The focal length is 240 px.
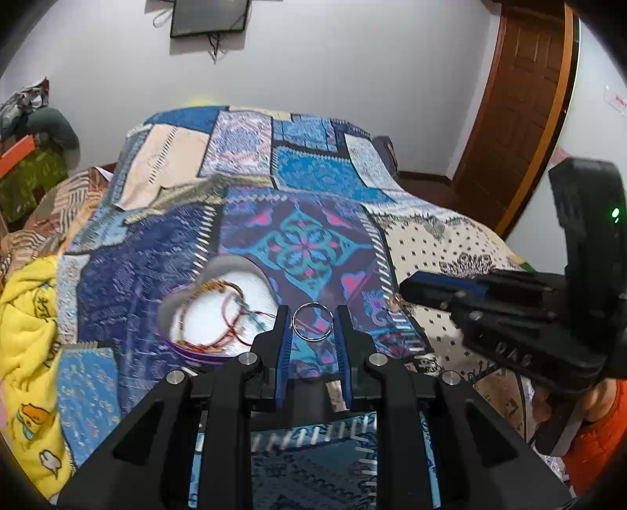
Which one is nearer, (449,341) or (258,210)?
(449,341)

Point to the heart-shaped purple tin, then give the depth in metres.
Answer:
(220,314), 0.173 metres

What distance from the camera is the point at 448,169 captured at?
197.0 cm

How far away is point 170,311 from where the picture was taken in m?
0.161

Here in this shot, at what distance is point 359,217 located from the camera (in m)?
0.323

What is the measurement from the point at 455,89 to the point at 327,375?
2.148m

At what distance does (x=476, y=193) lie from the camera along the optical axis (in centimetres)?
167.0

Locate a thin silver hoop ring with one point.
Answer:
[312,323]

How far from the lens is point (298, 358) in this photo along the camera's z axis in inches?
7.13

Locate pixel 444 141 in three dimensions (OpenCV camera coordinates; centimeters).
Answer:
(113.5, -97.4, 171.7)

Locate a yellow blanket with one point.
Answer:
[28,334]

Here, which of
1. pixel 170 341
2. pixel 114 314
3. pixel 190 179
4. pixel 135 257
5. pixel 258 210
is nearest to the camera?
pixel 170 341

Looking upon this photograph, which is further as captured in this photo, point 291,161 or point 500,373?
point 291,161

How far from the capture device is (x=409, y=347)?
0.674 feet

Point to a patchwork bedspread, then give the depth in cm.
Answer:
(298, 243), 26.3 cm

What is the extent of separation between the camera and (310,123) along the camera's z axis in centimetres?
68.7

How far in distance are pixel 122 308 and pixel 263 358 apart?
0.195 meters

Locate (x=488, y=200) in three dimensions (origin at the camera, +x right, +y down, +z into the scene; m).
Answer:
(1.406, -0.426, 1.548)

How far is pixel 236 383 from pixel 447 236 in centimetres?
36.0

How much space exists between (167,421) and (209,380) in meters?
0.024

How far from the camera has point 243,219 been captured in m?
0.273

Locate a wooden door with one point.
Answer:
(521, 98)
